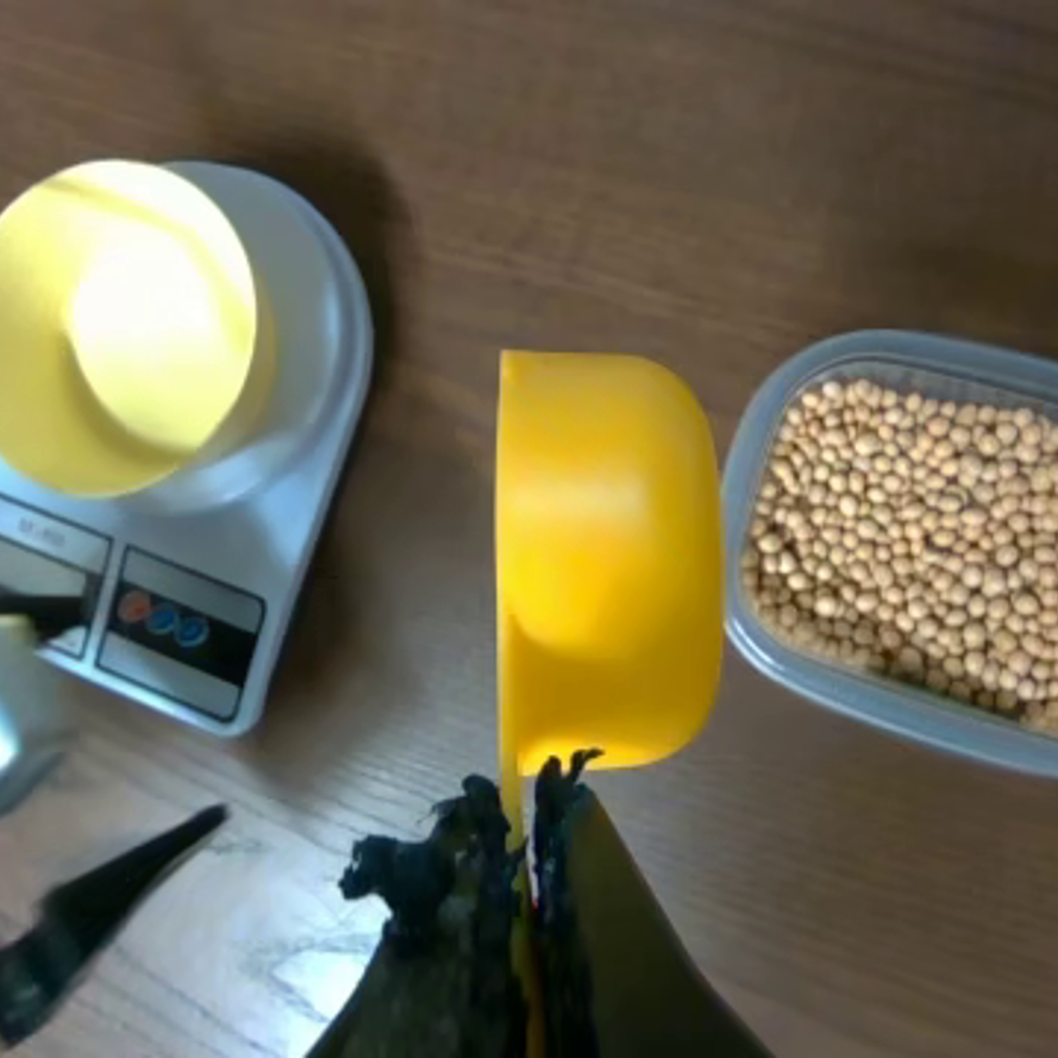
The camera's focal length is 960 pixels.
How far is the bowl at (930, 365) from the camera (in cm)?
29.3
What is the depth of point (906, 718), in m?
0.29
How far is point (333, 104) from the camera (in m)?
0.41
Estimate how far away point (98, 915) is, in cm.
26.9
